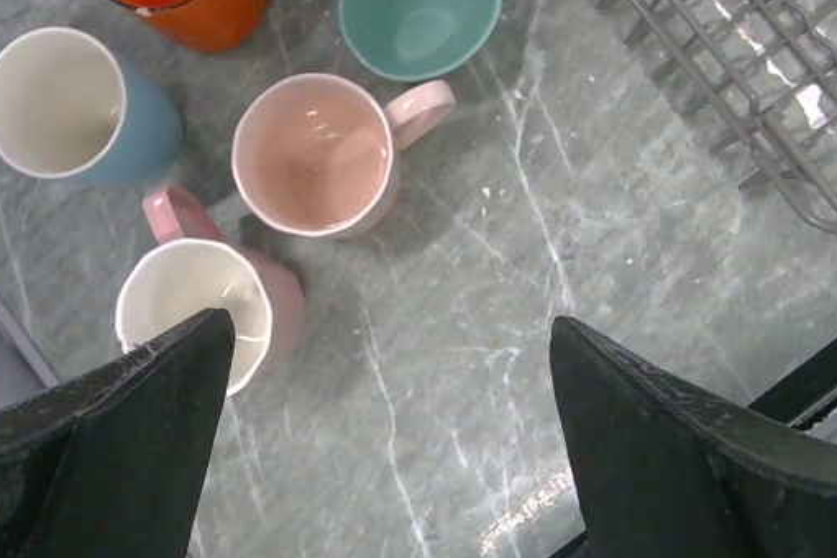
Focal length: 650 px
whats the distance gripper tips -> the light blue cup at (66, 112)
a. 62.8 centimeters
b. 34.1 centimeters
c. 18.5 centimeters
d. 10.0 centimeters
b
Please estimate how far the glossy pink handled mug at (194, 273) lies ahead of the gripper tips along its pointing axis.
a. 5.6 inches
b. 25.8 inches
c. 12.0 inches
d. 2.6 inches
a
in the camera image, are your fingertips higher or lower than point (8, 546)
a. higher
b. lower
a
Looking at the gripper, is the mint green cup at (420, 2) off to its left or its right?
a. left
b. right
b
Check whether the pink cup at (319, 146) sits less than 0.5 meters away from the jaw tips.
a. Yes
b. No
a
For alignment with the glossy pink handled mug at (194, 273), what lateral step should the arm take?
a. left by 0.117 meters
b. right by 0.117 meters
a
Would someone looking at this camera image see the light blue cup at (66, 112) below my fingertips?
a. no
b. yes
a
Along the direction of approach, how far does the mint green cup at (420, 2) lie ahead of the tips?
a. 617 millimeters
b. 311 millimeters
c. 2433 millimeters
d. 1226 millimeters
b
